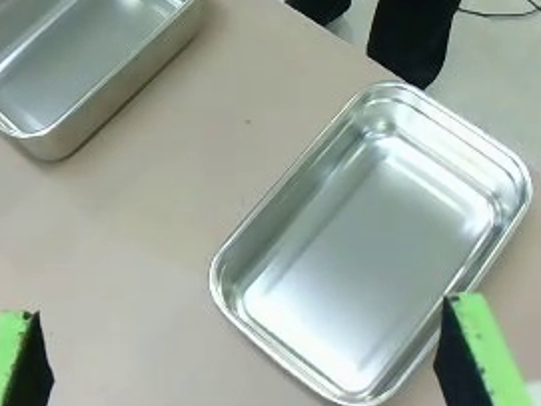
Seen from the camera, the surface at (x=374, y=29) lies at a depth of 52.9 in.
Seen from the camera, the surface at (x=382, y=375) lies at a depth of 16.9 in.
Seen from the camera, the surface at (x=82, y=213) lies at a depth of 19.1 in.
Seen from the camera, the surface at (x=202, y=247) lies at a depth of 18.6 in.
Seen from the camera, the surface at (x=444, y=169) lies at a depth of 18.8 in.
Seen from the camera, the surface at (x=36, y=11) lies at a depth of 20.9 in.
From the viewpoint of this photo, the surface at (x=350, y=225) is 18.7 in away.
